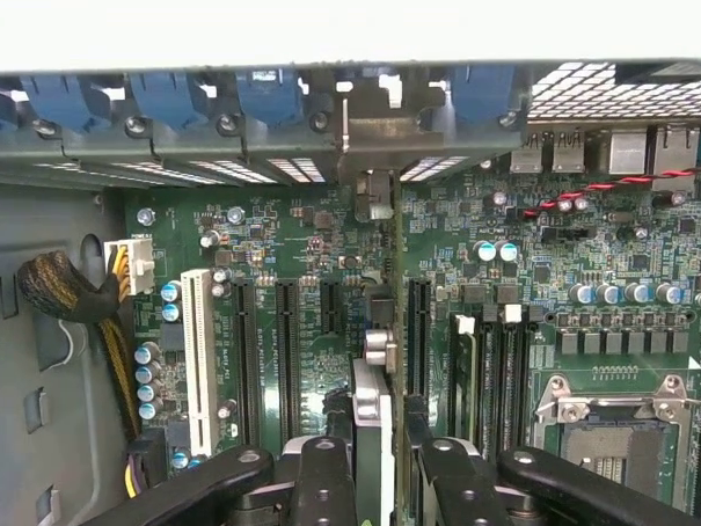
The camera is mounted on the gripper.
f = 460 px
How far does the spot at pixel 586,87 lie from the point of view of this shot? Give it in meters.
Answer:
0.128 meters.
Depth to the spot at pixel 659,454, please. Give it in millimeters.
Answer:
220 millimeters.
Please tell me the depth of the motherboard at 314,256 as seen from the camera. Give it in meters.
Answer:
0.212 meters.
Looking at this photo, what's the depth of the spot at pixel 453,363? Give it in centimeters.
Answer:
21.5 centimeters.
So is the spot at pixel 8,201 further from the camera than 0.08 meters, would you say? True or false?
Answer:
True.
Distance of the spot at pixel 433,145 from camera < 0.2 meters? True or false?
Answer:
True.
